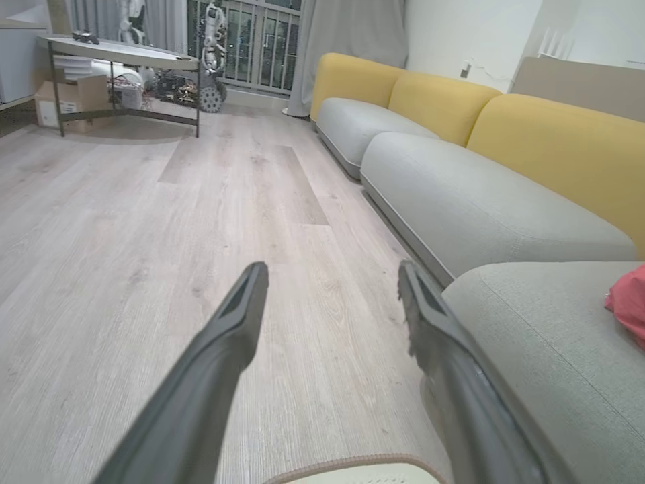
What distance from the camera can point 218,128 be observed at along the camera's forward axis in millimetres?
2396

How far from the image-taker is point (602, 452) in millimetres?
366

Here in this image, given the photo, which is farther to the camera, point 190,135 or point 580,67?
point 190,135

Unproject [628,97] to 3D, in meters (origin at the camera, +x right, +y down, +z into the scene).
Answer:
(1.287, -0.610, 1.237)

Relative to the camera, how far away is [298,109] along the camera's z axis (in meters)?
3.289

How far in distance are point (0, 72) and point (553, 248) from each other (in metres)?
2.269

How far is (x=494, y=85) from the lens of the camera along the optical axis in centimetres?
198.9

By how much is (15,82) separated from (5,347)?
4.943ft

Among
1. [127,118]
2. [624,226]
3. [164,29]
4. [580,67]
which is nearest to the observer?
[624,226]

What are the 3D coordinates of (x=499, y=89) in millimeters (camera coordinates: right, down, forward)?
(1109, -962, 1943)

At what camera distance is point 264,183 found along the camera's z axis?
1.661 meters

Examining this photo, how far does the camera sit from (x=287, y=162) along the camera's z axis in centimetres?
200.8

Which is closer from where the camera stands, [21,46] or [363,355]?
[363,355]

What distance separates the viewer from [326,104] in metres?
2.528

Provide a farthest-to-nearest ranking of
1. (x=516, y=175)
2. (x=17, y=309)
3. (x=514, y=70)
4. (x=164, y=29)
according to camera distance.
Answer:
(x=164, y=29)
(x=514, y=70)
(x=516, y=175)
(x=17, y=309)

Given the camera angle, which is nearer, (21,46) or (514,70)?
(21,46)

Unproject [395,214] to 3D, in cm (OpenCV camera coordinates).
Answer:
(30.9, -11.8, 138.0)

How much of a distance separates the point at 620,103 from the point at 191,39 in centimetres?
336.7

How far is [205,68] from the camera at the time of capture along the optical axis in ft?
8.960

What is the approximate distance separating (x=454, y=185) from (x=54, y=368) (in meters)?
1.160

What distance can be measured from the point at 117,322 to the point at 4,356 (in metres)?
0.207

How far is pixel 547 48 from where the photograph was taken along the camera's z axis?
1.763 meters

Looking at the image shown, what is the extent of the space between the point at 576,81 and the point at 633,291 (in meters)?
1.542
